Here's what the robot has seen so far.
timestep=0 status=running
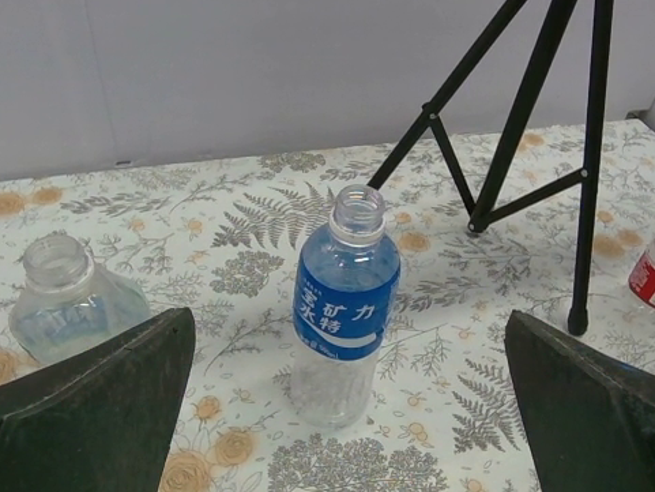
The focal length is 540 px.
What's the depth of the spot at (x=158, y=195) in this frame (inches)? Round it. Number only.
23

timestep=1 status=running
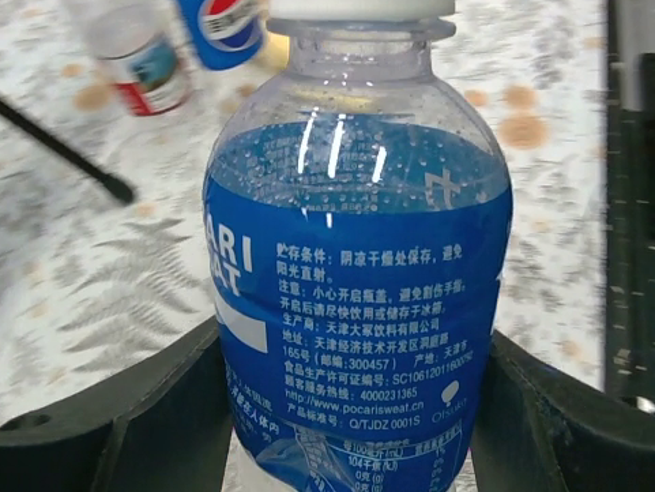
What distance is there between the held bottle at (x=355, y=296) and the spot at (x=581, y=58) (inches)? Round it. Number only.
19

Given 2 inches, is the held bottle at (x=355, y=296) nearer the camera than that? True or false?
False

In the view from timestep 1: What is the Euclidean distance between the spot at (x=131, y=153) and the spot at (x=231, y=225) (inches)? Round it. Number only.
17

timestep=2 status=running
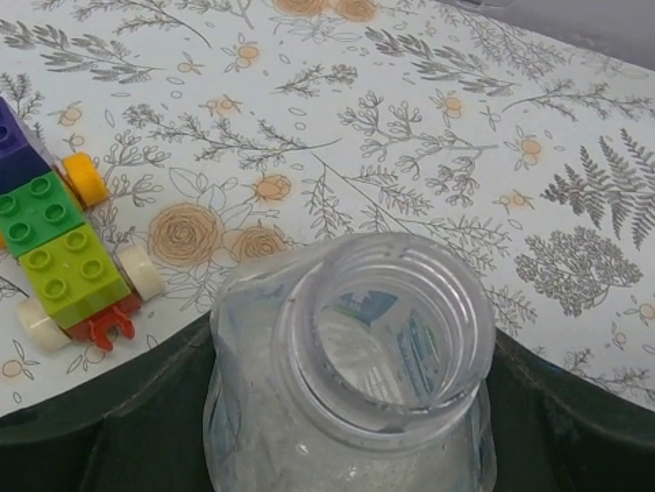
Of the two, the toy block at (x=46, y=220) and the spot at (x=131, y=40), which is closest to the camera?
toy block at (x=46, y=220)

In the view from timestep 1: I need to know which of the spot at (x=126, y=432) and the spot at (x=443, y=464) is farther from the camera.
spot at (x=443, y=464)

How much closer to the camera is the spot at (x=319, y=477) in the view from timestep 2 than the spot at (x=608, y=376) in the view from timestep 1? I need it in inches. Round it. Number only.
8

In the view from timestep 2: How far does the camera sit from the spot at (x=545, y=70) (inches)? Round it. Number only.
15

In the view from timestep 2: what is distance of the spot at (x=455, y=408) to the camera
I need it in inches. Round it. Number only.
4

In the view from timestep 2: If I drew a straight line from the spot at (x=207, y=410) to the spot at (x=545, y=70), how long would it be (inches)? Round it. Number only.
14

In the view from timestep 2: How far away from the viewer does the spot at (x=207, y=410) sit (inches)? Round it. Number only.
5

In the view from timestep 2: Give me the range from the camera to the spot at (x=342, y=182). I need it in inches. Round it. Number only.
12

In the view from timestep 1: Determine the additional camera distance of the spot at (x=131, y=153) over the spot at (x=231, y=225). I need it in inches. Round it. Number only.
16

